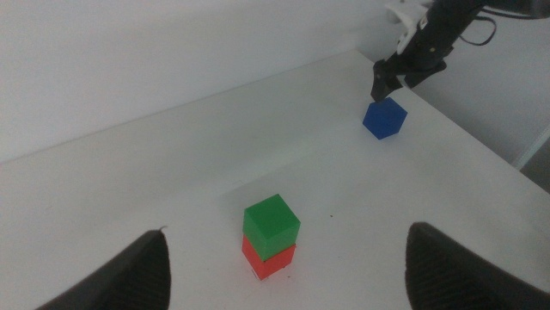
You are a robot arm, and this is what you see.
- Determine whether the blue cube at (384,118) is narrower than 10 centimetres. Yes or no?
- yes
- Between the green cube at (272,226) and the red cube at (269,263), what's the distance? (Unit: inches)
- 2.6 inches
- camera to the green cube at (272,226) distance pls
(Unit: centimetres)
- 44.9 centimetres
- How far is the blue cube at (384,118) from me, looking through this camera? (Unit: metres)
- 0.686 metres
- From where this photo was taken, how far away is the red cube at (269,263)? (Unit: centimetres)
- 48.6 centimetres
